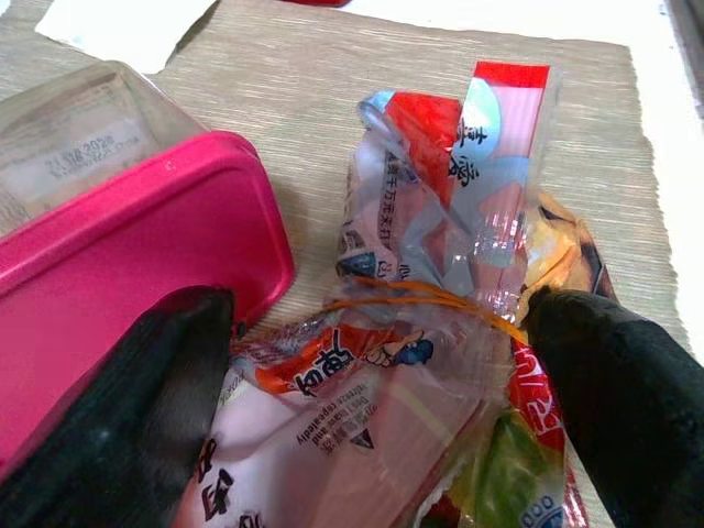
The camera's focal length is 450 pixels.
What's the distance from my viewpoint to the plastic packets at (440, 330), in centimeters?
9.6 centimeters
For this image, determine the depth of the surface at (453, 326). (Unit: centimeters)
9.7 centimeters
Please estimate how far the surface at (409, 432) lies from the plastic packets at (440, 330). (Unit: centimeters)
2.5 centimeters
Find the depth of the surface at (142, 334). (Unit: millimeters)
69 millimeters
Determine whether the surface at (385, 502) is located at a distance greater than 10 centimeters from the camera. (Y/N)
N
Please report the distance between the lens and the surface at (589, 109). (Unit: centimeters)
19.3 centimeters
